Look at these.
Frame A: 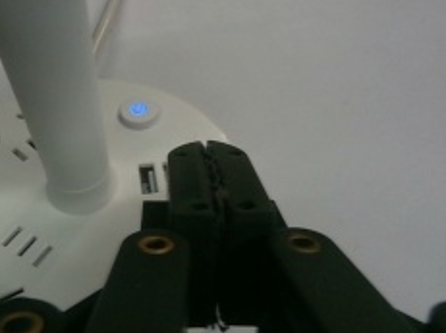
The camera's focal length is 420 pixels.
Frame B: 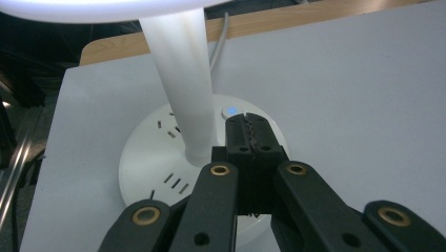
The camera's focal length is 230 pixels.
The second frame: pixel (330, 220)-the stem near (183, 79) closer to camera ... Pixel (330, 220).
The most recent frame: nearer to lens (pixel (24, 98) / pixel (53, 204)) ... Pixel (53, 204).
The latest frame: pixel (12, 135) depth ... 110 cm.
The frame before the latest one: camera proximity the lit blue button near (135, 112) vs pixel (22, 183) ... Pixel (22, 183).
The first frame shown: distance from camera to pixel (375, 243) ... 18 cm.
